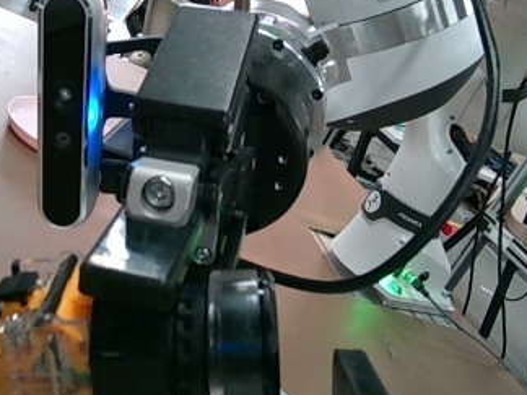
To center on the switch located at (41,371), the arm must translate left.
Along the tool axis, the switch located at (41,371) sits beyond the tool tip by 1 cm.
